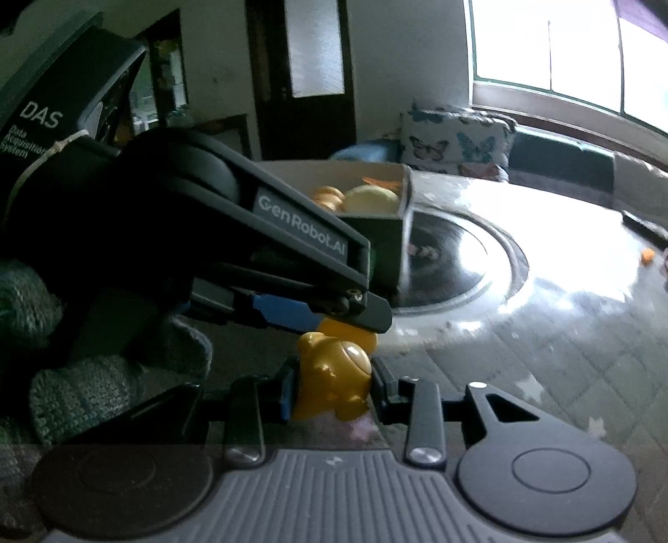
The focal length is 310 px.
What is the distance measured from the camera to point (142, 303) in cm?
9.2

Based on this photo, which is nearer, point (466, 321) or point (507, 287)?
point (466, 321)

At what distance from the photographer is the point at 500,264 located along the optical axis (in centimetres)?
30.1

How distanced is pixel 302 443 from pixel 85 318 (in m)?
0.131

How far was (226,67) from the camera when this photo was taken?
202.3 cm

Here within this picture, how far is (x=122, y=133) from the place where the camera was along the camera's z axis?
3162 millimetres

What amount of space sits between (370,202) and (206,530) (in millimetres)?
301

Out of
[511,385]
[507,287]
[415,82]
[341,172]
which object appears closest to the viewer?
[511,385]

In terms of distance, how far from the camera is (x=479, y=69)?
183.4 centimetres

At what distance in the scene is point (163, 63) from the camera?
228.3 cm

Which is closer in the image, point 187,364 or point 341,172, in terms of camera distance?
point 187,364

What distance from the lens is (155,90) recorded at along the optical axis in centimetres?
245.3

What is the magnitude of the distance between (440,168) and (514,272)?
137.1 centimetres

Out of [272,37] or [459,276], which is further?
[272,37]

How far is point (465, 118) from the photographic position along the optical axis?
1.342m

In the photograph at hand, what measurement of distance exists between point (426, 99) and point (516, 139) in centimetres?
57.1

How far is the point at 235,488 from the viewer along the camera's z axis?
4.4 cm

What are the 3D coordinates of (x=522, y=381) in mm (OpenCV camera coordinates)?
(129, 63, 177)

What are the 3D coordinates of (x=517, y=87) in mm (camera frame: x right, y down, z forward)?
(1412, -1548, 1703)

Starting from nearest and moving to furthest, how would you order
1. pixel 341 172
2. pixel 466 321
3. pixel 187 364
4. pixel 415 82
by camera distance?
1. pixel 187 364
2. pixel 466 321
3. pixel 341 172
4. pixel 415 82

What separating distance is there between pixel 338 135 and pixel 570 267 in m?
2.253

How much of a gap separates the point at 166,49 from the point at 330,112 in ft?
6.757

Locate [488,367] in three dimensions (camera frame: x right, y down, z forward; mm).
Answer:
(107, 55, 192)
